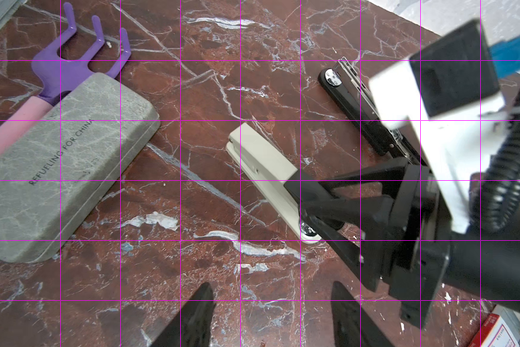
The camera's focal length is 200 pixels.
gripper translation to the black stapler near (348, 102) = right: 12 centimeters / up: 5 centimeters / forward: 26 centimeters
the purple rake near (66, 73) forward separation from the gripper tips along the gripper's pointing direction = 18 centimeters
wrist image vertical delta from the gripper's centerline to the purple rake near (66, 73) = up: 9 centimeters
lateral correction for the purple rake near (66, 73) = left
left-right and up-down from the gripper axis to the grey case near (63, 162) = left: 18 centimeters / up: 2 centimeters
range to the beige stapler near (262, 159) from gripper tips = 13 centimeters
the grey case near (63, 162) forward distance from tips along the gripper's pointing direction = 10 centimeters
